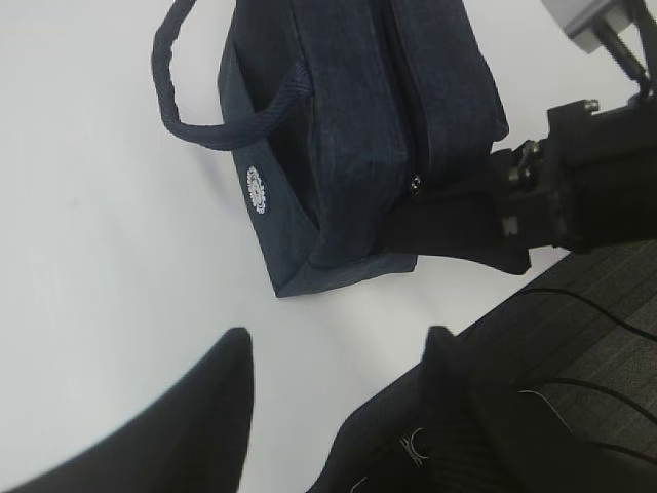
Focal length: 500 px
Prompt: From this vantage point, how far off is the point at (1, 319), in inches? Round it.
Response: 15

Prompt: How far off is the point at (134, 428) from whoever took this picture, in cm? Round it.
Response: 8

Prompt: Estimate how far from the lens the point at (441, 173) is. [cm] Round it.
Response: 27

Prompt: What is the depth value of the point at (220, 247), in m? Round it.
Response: 0.42

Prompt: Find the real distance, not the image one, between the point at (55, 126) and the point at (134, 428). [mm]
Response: 447

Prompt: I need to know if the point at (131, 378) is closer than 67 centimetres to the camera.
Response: yes

